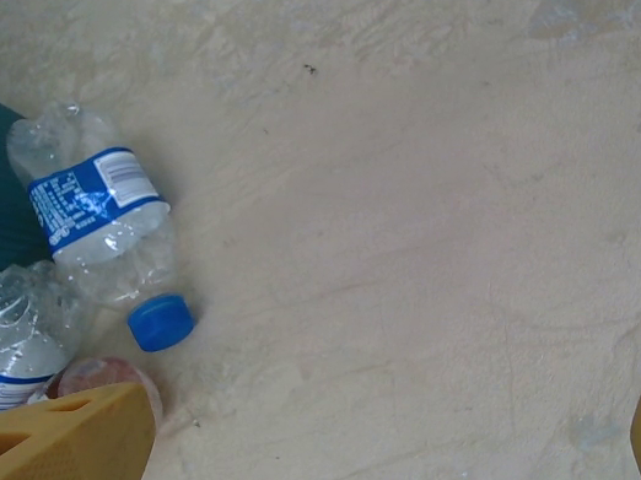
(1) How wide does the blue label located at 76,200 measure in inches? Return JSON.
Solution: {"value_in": 1.5}
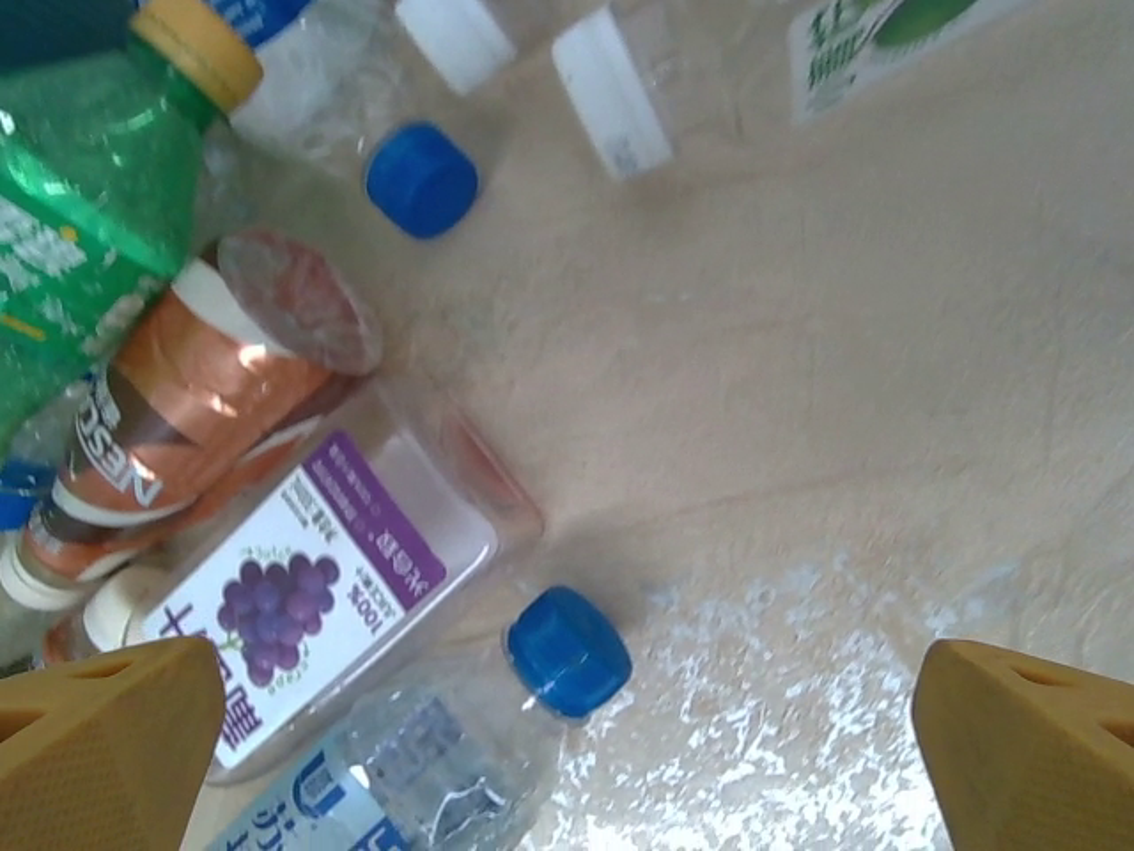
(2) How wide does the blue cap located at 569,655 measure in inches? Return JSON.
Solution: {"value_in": 1.2}
